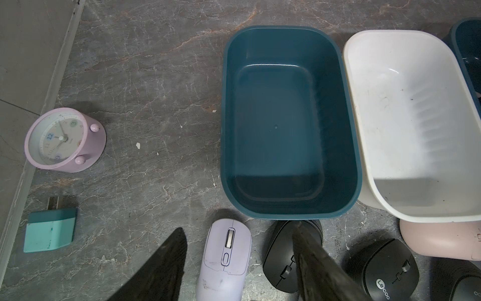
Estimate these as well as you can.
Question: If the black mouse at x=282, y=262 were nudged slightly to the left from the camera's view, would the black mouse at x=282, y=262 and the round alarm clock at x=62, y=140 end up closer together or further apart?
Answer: closer together

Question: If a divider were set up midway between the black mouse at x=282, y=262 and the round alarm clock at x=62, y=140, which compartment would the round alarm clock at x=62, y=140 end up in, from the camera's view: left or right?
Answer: left

